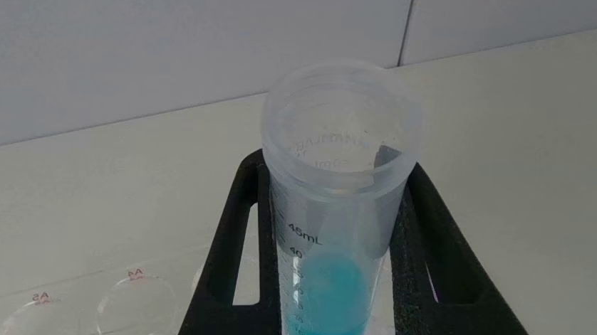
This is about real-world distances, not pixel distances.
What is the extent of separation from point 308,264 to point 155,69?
251 millimetres

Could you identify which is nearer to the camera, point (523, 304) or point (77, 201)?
point (523, 304)

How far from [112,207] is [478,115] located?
10.94 inches

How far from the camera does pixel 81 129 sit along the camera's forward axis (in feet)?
1.134

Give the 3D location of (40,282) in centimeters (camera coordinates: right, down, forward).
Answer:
(-15.2, 6.8, 26.5)

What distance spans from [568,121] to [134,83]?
328 mm

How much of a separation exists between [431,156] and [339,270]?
23.5 centimetres

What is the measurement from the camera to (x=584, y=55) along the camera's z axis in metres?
0.413

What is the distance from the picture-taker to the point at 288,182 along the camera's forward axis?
0.099m

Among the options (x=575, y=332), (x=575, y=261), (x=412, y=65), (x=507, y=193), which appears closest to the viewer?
(x=575, y=332)

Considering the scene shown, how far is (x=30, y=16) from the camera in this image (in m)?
0.271

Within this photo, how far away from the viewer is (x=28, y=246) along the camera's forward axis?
28.1cm

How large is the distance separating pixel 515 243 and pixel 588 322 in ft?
0.187

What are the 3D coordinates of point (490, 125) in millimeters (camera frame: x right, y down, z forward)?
(147, -32, 353)

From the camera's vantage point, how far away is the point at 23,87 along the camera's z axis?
30.3 cm

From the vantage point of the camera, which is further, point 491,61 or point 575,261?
point 491,61

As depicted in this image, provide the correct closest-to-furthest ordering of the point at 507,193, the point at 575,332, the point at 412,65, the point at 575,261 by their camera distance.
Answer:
the point at 575,332 < the point at 575,261 < the point at 507,193 < the point at 412,65

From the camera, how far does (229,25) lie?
1.037 ft

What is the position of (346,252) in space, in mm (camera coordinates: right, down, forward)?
(12, 20, 110)

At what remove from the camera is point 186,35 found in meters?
0.312

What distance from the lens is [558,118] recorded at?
0.359 m

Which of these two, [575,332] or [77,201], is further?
[77,201]

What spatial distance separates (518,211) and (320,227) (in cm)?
24.2
